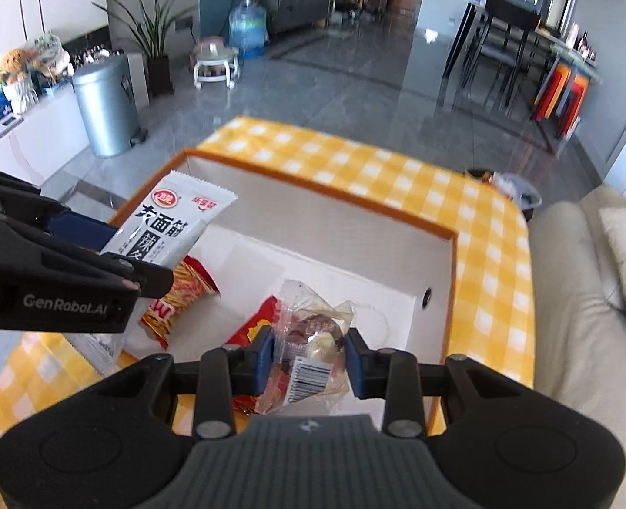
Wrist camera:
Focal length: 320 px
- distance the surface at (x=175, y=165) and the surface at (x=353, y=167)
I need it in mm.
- Approximately 290 millimeters.
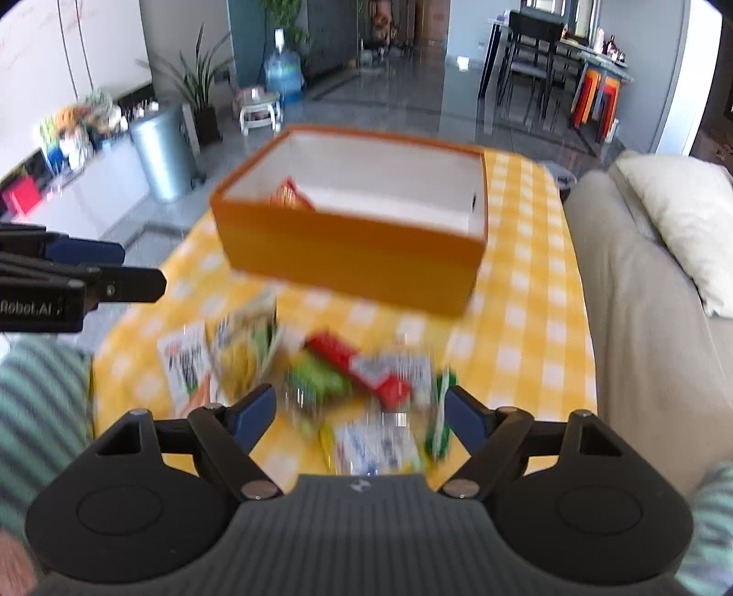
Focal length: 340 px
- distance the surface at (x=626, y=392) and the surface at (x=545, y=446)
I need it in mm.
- Approximately 478 millimeters.
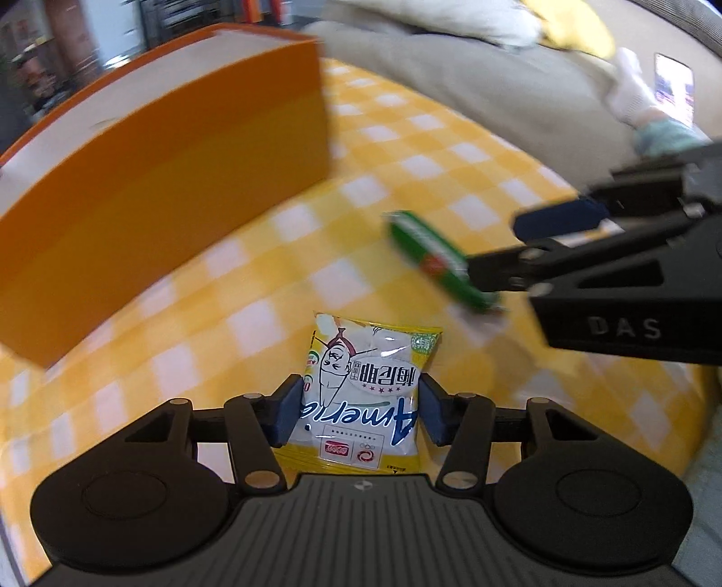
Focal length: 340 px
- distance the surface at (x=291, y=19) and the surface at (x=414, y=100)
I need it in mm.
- Approximately 2714 millimeters.
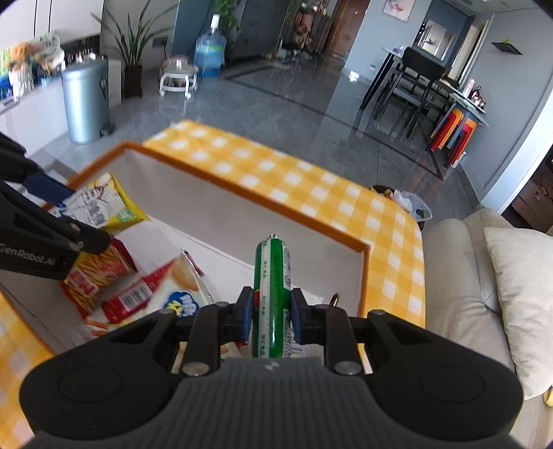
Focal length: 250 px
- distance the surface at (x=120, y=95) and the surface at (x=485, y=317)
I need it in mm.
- Approximately 2003 millimeters.
